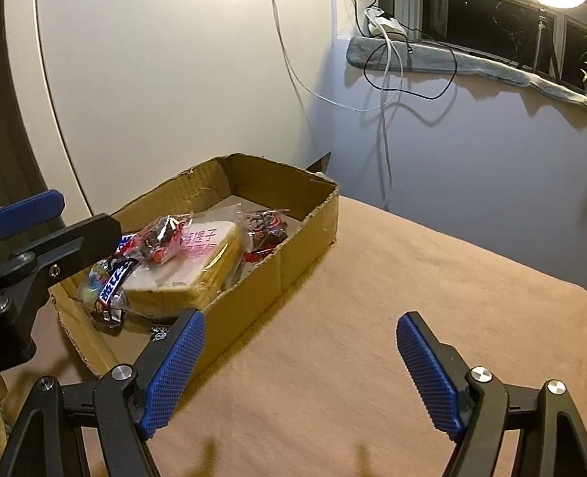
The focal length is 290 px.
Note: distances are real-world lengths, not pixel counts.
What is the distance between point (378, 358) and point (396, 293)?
0.069 metres

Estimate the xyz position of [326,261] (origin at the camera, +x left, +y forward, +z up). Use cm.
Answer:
(-3.2, 28.3, -2.2)

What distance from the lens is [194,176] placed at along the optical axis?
0.327 metres

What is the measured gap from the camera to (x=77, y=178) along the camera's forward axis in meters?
0.273

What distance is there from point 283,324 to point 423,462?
15.2 centimetres

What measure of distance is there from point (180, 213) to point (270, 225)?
127mm

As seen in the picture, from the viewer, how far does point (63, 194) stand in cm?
25.7

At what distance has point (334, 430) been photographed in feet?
0.530

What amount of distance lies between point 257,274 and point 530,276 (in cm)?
28.8

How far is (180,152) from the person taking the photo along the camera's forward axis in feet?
1.299

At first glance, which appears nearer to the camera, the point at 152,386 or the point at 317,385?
the point at 152,386

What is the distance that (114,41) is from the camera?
236 millimetres

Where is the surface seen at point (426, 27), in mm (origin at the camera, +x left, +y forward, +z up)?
(-592, 970, 950)

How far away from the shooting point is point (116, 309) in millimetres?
216

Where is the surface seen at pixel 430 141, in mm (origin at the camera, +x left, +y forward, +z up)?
(-318, 606, 226)

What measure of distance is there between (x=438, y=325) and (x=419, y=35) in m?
1.336

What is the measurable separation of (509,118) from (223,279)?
0.631 metres

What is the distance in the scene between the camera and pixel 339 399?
179mm

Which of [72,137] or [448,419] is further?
[72,137]

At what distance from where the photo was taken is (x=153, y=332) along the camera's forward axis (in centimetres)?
20.9

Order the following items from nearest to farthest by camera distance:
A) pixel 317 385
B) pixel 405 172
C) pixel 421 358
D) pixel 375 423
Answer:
pixel 421 358, pixel 375 423, pixel 317 385, pixel 405 172

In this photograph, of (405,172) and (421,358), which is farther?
(405,172)

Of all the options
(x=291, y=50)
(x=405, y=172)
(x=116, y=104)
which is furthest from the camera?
(x=405, y=172)
